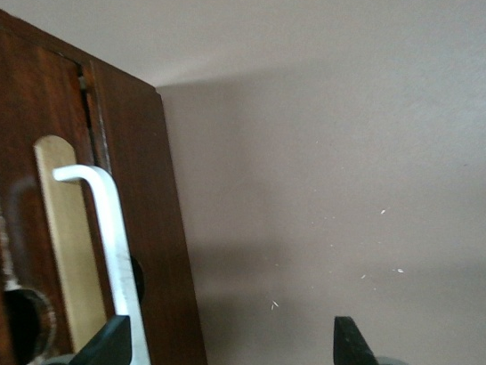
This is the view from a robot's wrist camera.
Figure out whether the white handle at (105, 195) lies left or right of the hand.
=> My answer: left.
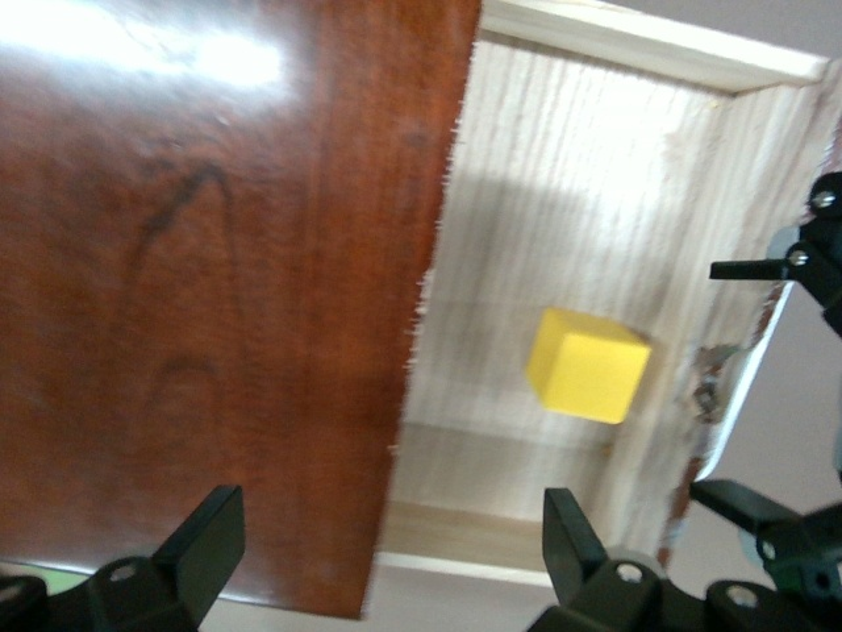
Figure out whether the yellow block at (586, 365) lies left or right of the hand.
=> My answer: right.
